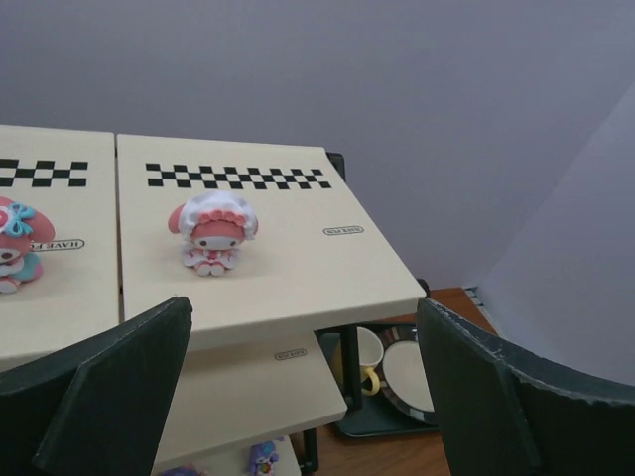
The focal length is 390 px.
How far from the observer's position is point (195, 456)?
14.73 inches

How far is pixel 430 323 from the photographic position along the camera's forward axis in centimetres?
12.8

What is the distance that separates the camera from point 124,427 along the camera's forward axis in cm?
9.6

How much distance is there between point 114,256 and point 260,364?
253 millimetres

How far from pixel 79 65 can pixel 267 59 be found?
219mm

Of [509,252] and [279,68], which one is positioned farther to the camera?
[509,252]

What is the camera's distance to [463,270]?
1.019 meters

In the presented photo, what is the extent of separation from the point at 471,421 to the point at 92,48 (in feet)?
1.711

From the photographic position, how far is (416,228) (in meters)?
0.839

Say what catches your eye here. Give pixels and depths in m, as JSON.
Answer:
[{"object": "bonneted pink toy", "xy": [211, 234], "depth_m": 0.251}, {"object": "shelf", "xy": [298, 283], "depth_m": 0.297}]

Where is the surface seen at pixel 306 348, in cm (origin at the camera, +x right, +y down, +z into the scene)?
(-2.3, 13.9, 50.0)

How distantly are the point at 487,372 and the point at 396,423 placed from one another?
693mm

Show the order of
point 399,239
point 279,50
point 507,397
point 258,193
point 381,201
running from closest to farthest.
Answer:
1. point 507,397
2. point 258,193
3. point 279,50
4. point 381,201
5. point 399,239

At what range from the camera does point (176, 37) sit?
1.481ft

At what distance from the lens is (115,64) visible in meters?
0.451

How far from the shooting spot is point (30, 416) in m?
0.065

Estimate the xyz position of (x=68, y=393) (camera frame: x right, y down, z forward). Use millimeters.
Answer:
(-50, 30, 75)

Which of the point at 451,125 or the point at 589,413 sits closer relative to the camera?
the point at 589,413
